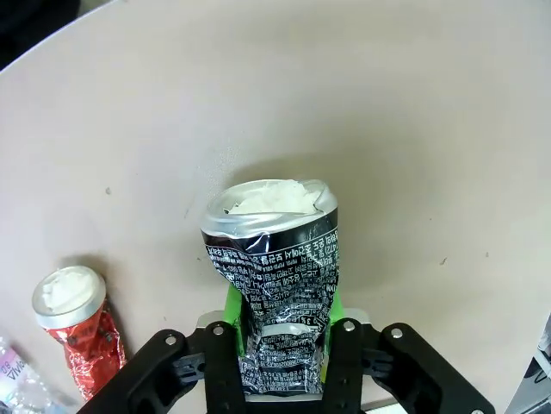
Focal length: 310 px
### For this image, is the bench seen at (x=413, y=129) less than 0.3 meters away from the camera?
yes

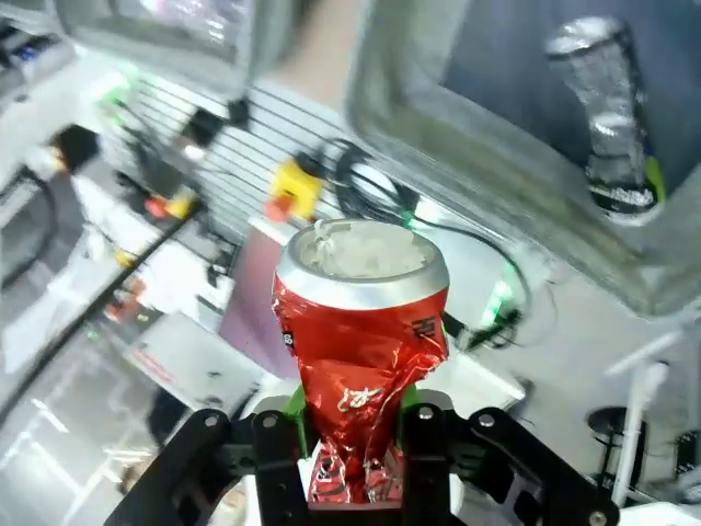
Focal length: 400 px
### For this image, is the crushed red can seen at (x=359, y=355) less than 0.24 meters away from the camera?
yes

